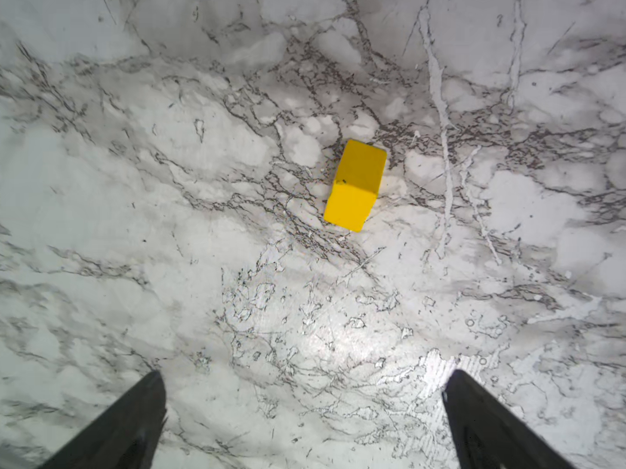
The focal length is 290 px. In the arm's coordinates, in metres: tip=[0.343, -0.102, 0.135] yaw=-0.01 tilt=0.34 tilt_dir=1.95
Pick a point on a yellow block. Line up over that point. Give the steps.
Yellow block: pixel (355, 192)
Spot straight below the gripper: (321, 265)
Gap right in the image ≈ 0.022 m
Gap up in the image ≈ 0.054 m
Image right, in the arm's axes = (cos(yaw), sin(yaw)) = (cos(-0.01), sin(-0.01)) = (1.000, -0.010)
Image up, in the arm's axes = (-sin(yaw), cos(yaw)) = (0.010, 1.000)
Move = gap right * image right + gap up * image up = 0.022 * (1.000, -0.010) + 0.054 * (0.010, 1.000) = (0.023, 0.054) m
New position = tip + move = (0.343, -0.102) + (0.023, 0.054) = (0.366, -0.048) m
Length of the move = sqrt(0.023^2 + 0.054^2) = 0.059 m
Lined up to begin with (within 0.02 m)? 0.059 >= 0.02, so no
